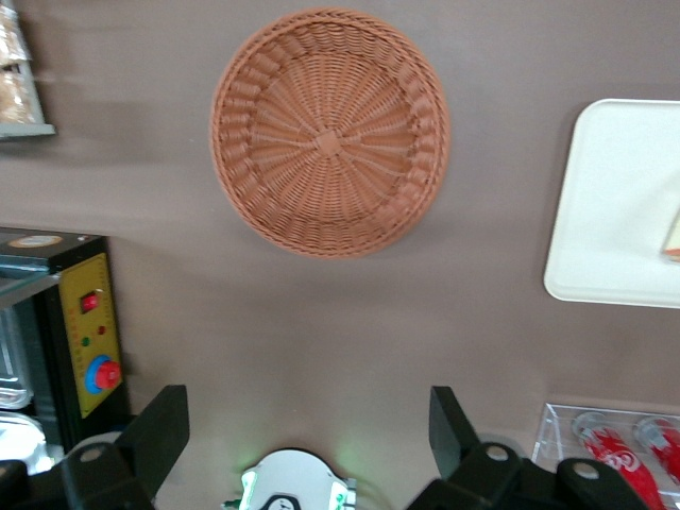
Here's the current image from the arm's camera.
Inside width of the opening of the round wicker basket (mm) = 274
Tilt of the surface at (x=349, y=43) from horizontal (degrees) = 59
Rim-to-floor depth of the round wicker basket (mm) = 47
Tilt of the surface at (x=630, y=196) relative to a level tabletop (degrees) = 0
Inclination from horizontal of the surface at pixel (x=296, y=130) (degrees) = 2
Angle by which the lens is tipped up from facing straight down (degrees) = 19
